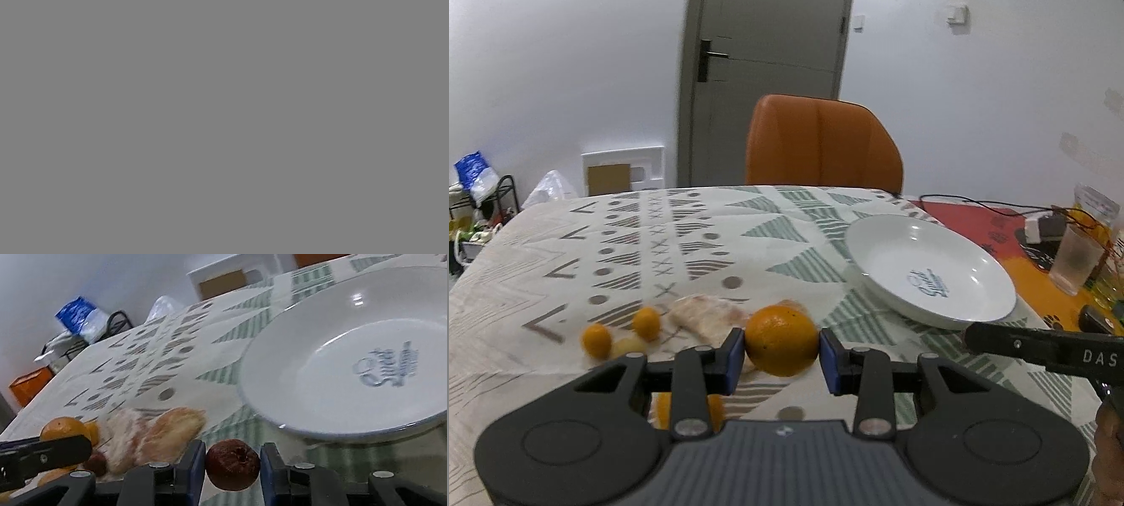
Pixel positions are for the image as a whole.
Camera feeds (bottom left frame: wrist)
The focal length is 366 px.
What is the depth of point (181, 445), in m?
0.283
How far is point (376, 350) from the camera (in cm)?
27.8
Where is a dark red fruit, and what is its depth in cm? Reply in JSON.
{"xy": [232, 465], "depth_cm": 12.4}
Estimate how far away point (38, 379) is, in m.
2.286
